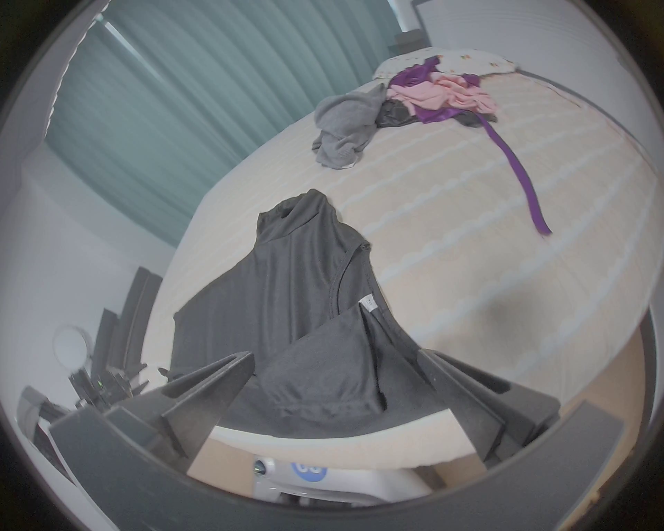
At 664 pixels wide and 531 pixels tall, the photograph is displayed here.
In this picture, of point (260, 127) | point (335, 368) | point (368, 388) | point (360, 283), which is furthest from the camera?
point (260, 127)

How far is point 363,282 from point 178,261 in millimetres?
978

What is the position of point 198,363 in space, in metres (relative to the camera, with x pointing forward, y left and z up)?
(0.297, 0.282, -0.208)

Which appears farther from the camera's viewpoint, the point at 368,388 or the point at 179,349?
the point at 179,349

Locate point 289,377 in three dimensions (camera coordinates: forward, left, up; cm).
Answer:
(19.8, 5.2, -13.9)

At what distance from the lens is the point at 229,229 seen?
515mm

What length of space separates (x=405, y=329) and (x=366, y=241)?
0.393 feet

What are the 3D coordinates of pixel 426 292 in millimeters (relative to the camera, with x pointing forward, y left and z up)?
(176, -101, -29)

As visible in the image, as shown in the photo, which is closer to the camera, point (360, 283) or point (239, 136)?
point (360, 283)

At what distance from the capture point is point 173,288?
59.2 centimetres

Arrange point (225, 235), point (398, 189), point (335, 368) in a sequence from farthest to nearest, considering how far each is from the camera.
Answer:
point (225, 235), point (398, 189), point (335, 368)

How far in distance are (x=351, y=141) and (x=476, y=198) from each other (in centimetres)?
27.3

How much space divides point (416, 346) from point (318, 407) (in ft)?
0.41

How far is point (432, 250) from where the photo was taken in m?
0.19

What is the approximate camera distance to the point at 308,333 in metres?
0.21

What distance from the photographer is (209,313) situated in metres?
0.35

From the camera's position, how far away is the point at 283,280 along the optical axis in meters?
0.28

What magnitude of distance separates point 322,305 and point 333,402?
114 millimetres

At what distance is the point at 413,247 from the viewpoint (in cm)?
20.6

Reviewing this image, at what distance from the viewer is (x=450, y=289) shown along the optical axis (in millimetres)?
164

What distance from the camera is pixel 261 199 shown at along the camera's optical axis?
1.601 feet

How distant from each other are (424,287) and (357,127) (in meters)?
0.38

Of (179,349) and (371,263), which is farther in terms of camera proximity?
(179,349)
